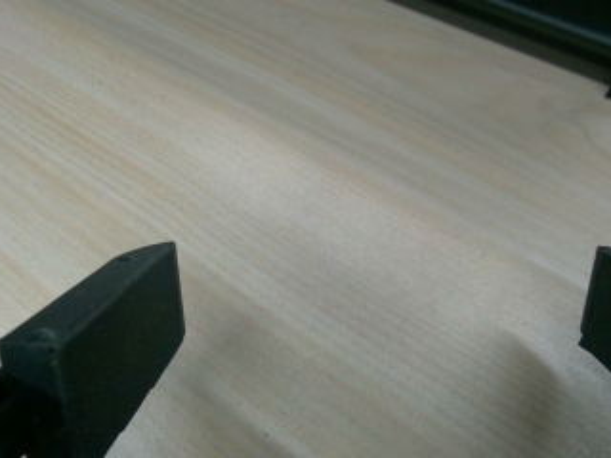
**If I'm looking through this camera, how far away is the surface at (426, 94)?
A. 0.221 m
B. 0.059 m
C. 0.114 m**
A

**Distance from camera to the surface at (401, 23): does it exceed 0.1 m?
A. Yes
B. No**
A

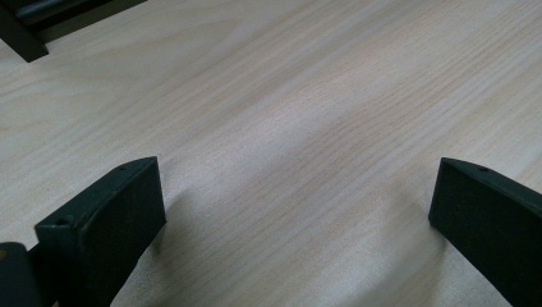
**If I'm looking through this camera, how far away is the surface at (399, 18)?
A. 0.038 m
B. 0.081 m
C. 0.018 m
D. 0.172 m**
D

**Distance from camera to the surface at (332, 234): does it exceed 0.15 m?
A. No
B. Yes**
A

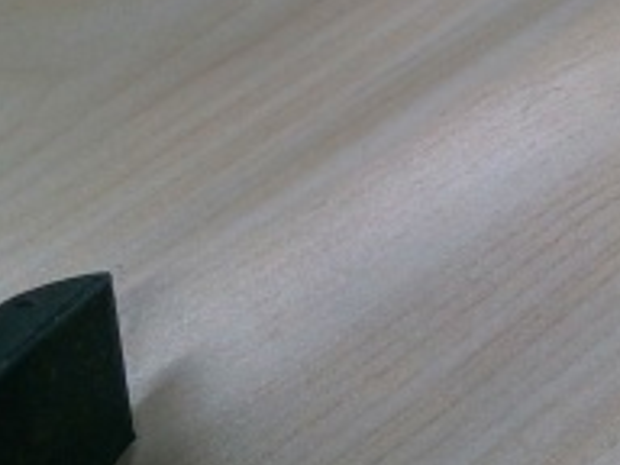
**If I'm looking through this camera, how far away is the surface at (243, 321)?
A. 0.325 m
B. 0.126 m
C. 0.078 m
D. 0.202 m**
B

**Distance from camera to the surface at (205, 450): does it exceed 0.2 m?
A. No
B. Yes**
A

